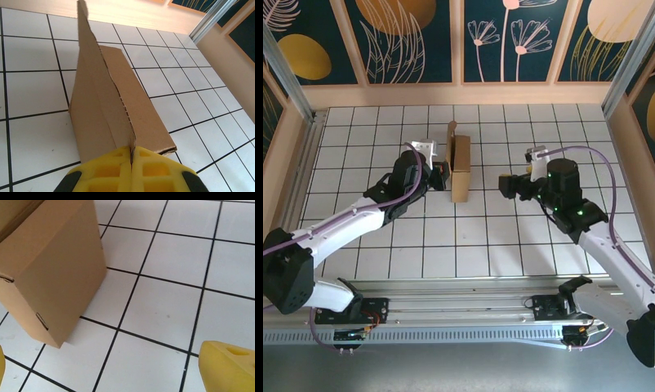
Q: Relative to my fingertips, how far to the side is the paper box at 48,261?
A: 2.0 inches to the left
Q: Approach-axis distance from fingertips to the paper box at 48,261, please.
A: 5.7 inches
